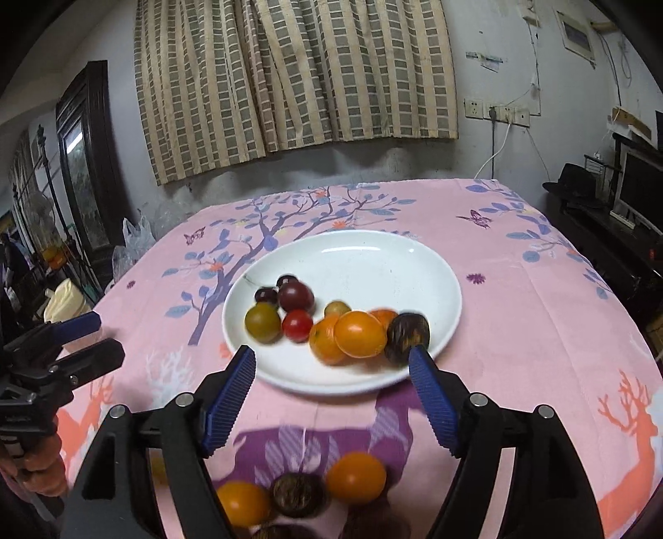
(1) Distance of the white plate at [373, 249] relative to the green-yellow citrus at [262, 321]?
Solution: About 18.8 centimetres.
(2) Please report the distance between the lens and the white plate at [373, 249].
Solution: That's 35.0 centimetres.
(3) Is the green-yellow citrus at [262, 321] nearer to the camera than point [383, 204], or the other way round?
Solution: Going with the green-yellow citrus at [262, 321].
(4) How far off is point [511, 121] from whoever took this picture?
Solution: Somewhere near 74.5 centimetres.
